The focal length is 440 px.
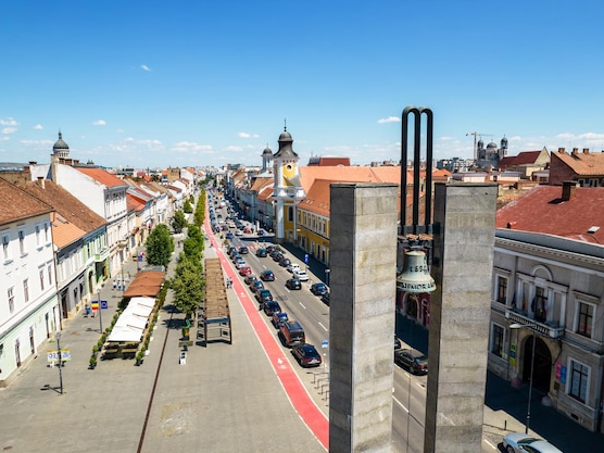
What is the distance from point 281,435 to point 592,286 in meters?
18.0

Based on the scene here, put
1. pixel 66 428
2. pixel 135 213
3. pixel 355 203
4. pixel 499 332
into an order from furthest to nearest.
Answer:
1. pixel 135 213
2. pixel 499 332
3. pixel 66 428
4. pixel 355 203

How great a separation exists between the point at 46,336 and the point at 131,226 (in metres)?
38.6

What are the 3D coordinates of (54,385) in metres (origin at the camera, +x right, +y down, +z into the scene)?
(-15.97, 10.26, 28.61)

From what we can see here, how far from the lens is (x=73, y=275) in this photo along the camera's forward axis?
143 feet

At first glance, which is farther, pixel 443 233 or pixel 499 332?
pixel 499 332

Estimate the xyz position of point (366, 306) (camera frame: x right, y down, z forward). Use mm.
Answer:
(1573, 1953, 10645)

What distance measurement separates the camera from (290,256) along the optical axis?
74.0 meters

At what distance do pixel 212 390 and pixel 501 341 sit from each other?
63.4ft

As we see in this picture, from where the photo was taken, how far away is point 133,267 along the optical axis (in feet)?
212

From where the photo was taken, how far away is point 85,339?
36.7 m

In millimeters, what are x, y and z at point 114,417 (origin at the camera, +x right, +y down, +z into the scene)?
(-10448, 10674, 24649)

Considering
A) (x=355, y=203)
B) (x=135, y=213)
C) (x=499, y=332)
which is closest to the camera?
(x=355, y=203)

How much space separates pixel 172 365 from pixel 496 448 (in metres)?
21.4

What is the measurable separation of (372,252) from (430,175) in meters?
2.69

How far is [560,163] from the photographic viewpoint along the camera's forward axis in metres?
62.9

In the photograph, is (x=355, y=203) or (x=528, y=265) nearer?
(x=355, y=203)

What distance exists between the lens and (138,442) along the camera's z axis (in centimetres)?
2218

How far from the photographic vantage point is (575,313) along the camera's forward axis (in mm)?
23950

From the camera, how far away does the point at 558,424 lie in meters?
23.9

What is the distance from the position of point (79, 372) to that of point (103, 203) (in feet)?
97.7

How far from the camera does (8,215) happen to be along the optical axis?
30.9m

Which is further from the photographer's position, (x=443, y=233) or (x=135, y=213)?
(x=135, y=213)
